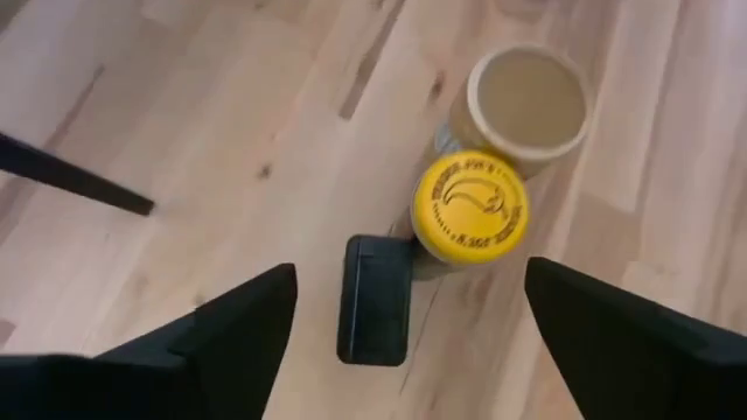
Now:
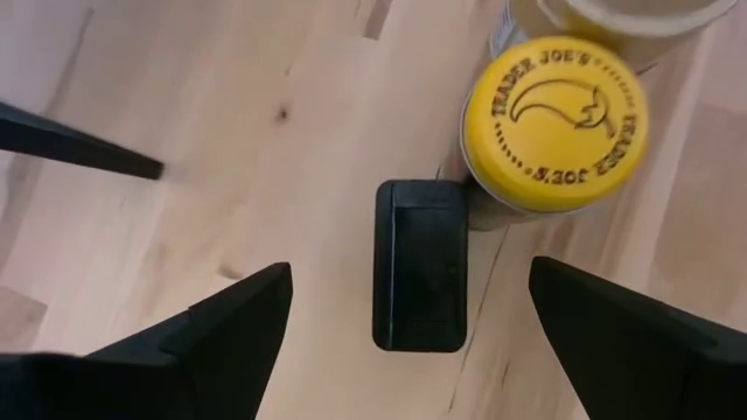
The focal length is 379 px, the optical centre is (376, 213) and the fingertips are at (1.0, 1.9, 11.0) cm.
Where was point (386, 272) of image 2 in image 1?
[351, 302]
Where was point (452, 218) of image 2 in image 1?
[400, 267]
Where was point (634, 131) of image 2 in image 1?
[519, 216]
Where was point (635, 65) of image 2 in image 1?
[522, 174]
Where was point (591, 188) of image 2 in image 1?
[491, 251]
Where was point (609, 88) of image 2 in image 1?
[506, 188]
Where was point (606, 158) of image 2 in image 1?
[501, 232]
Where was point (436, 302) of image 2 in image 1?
[387, 329]
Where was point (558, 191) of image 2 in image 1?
[471, 252]
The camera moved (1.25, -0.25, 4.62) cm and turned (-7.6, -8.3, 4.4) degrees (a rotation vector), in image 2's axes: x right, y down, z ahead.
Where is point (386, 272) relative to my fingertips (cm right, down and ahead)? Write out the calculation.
In image 1: (351, 302)
Lens distortion: small
Without the rotation = (351, 302) rotated by (7.6, 8.3, -4.4) degrees = (411, 250)
Parallax in x = 411 - 386 = 25 px
Pixels from centre = 411 - 376 = 35 px
Depth = (focal length * move right - pixels from centre * move ahead) / parallax = (379 * 1.25 - 35 * 4.62) / 25 = (473.75 - 161.7) / 25 = 312.05 / 25 = 12.5 cm
Right of the camera = (x - centre x) * depth / focal length = (386 - 376) * 12.5 / 379 = 0.3 cm
Down from the camera = (y - centre y) * depth / focal length = (272 - 213) * 12.5 / 379 = 1.9 cm
From the fingertips = (right, down, depth) - fingertips = (0.3, 1.9, 12.5) - (1.0, 1.9, 11.0) = (-0.7, 0.0, 1.5) cm
Would the fingertips close on that exact spot? maybe
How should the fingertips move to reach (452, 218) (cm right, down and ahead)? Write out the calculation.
In image 1: (400, 267)
Lens distortion: small
Without the rotation = (400, 267) rotated by (7.6, 8.3, -4.4) degrees = (458, 213)
Parallax in x = 458 - 452 = 6 px, too small to triangulate
Estimated depth ~ 12.5 cm
Right of the camera = (x - centre x) * depth / focal length = (452 - 376) * 12.5 / 379 = 2.5 cm
Down from the camera = (y - centre y) * depth / focal length = (218 - 213) * 12.5 / 379 = 0.2 cm
From the fingertips = (right, down, depth) - fingertips = (2.5, 0.2, 12.5) - (1.0, 1.9, 11.0) = (1.5, -1.7, 1.5) cm
Would the fingertips close on that exact spot? no
